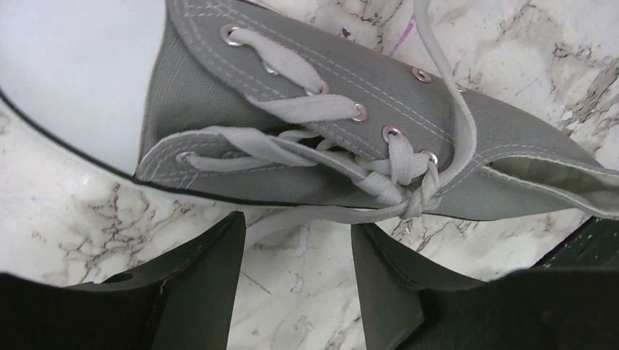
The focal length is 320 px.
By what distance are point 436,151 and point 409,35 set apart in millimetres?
83

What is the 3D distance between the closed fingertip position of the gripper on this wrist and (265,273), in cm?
5.1

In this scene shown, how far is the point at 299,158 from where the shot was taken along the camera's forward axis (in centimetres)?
10.8

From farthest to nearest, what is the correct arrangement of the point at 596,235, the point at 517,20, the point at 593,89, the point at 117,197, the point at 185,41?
the point at 596,235
the point at 593,89
the point at 517,20
the point at 117,197
the point at 185,41

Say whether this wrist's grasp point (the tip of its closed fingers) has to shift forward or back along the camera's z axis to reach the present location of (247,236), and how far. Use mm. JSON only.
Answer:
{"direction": "forward", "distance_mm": 23}

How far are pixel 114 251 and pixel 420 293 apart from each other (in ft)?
0.515

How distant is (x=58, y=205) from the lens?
14.6 cm

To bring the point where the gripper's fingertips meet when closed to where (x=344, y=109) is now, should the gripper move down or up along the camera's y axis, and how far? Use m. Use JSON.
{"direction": "up", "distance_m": 0.042}

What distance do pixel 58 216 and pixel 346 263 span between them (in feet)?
0.495

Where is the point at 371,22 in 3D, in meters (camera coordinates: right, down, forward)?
(0.030, -0.079, 0.159)

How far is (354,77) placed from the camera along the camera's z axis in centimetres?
11.1

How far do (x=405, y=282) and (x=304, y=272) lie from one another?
0.124 metres

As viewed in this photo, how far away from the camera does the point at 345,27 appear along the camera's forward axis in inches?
6.15

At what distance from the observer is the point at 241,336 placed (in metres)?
0.187

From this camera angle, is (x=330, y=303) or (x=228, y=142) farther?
(x=330, y=303)

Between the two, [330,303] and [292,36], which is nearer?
[292,36]

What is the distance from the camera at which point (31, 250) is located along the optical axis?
0.487 feet

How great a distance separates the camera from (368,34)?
160 millimetres

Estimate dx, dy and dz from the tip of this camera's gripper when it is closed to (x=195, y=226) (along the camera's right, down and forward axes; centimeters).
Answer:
(-5.3, 0.6, 1.5)

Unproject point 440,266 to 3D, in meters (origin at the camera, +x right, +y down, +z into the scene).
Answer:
(0.033, 0.023, 0.082)

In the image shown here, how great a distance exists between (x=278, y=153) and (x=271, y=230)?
3.06 inches

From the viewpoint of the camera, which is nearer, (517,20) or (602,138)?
(517,20)

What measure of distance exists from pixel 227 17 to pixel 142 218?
107mm

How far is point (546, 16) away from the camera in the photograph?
7.11 inches

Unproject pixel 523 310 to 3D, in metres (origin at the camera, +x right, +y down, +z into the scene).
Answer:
(0.023, 0.015, 0.035)

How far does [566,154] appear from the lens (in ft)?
0.403

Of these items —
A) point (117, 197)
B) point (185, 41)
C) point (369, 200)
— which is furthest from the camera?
point (117, 197)
